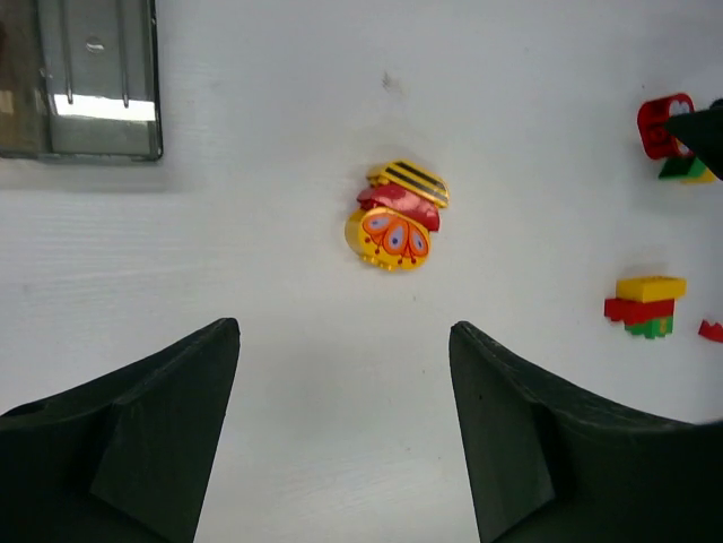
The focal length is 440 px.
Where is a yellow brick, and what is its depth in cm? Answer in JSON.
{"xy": [641, 289], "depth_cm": 44.1}
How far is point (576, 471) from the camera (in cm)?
6.2
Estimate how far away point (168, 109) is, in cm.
29.9
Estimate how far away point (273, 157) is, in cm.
32.8
